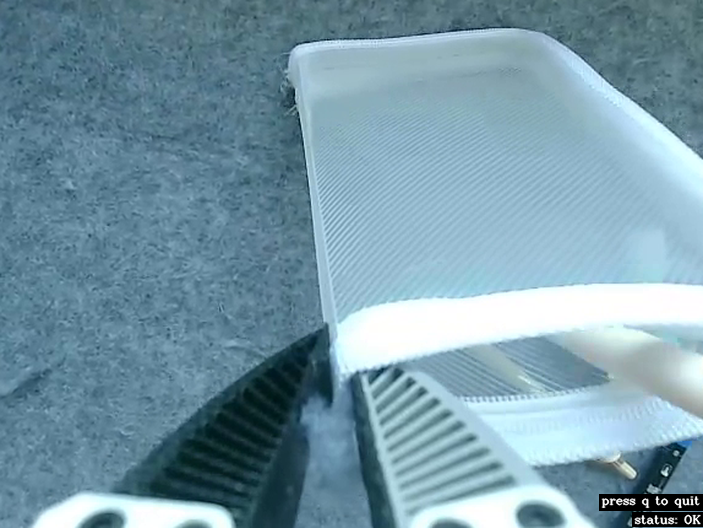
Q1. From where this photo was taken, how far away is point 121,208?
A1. ~0.285 meters

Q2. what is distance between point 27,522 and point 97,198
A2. ~0.174 meters

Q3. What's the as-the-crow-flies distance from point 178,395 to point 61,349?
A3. ~0.065 meters

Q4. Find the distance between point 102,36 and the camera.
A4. ~0.284 meters

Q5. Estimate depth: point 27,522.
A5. ~0.290 meters

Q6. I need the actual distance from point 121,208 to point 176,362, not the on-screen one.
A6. ~0.083 meters

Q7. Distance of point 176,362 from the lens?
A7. ~0.285 meters

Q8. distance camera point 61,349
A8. ~0.288 meters

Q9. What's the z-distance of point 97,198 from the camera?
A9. ~0.286 meters

